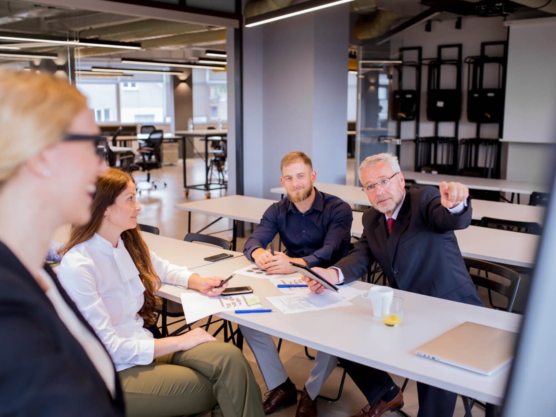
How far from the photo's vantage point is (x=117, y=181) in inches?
92.6

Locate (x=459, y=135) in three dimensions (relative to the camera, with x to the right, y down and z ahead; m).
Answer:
(3.40, -1.37, 9.94)

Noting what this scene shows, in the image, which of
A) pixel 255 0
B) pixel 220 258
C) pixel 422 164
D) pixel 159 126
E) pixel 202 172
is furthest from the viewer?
pixel 159 126

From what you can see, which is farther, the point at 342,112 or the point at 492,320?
the point at 342,112

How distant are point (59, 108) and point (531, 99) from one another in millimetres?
8904

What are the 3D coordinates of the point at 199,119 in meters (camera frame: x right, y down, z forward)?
(-2.94, -3.34, 19.68)

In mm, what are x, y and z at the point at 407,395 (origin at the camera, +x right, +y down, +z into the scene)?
(747, 1079, 3059)

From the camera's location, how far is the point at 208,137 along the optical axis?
38.6 feet

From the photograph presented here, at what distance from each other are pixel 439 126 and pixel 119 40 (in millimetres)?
7218

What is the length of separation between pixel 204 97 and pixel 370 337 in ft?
61.3

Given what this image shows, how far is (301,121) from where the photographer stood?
6.68 meters

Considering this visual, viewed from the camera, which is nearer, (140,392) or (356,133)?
(140,392)

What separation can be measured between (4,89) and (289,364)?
118 inches

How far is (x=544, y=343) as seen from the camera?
0.41 m

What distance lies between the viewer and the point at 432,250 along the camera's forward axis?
2.58m

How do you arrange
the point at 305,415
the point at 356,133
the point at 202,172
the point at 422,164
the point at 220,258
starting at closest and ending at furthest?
1. the point at 305,415
2. the point at 220,258
3. the point at 356,133
4. the point at 422,164
5. the point at 202,172

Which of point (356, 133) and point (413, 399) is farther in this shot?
point (356, 133)

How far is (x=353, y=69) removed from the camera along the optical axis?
1456cm

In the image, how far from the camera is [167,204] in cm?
959

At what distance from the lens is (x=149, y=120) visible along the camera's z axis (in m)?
20.2

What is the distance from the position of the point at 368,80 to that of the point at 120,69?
33.1 ft

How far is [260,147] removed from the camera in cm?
705

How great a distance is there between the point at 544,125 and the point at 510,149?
9.36m
